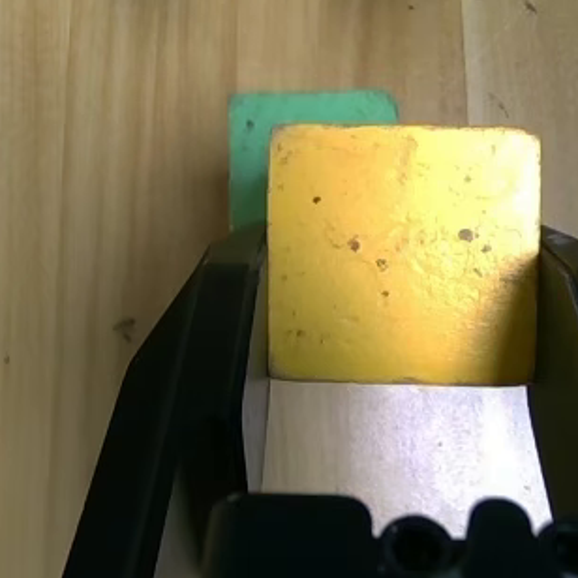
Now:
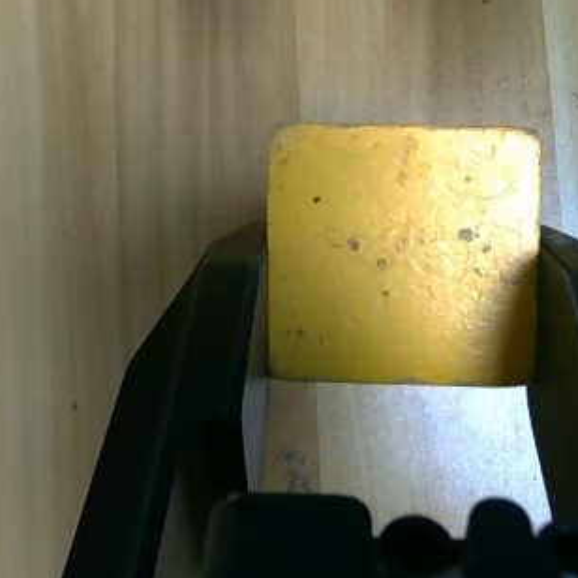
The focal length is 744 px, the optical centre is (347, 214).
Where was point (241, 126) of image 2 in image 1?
[181, 108]
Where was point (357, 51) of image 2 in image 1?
[292, 46]
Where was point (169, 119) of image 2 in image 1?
[116, 98]
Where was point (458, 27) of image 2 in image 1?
[386, 29]
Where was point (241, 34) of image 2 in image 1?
[187, 26]
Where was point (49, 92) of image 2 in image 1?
[6, 69]
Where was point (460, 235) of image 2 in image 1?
moved
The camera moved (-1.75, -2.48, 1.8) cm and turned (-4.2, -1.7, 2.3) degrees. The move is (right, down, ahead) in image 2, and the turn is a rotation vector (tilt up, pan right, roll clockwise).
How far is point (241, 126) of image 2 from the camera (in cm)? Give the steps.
Match in image 1: (181, 108)
Lens distortion: small
With the camera's turn undone = (181, 108) rotated by (4.2, 1.7, -2.3) degrees = (197, 59)
Disparity in y = 59 − 126 = -67 px
Pixels from centre = 59 − 214 = -155 px
Depth = (focal length × move down − pixels from centre × move ahead) ÷ disparity = (744 × (-2.48) − (-155) × 1.8) ÷ (-67) = (-1845.12 − (-279)) ÷ (-67) = -1566.12 ÷ (-67) = 23.4 cm
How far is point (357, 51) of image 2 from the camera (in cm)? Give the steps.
Match in image 1: (292, 46)
Lens distortion: small
With the camera's turn undone = (292, 46) rotated by (4.2, 1.7, -2.3) degrees = (305, -10)
Disparity in y = -10 − 51 = -61 px
Pixels from centre = -10 − 214 = -224 px
Depth = (focal length × move down − pixels from centre × move ahead) ÷ disparity = (744 × (-2.48) − (-224) × 1.8) ÷ (-61) = (-1845.12 − (-403.2)) ÷ (-61) = -1441.92 ÷ (-61) = 23.6 cm
